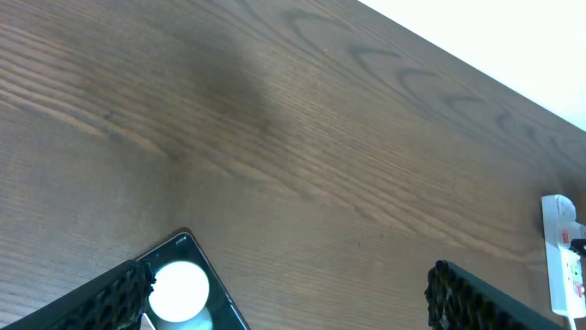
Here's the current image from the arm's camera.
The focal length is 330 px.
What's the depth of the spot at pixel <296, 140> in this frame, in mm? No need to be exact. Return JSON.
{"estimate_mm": 420}

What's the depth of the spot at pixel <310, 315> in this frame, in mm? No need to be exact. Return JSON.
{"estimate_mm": 371}

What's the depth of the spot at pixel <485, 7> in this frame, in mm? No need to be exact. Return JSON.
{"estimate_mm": 506}

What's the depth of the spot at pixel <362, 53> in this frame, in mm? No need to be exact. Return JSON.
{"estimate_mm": 510}

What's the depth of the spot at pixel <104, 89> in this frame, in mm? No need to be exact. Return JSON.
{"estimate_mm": 337}

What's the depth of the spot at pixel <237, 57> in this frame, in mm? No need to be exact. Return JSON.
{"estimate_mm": 414}

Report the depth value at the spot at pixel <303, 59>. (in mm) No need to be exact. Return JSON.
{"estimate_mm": 458}

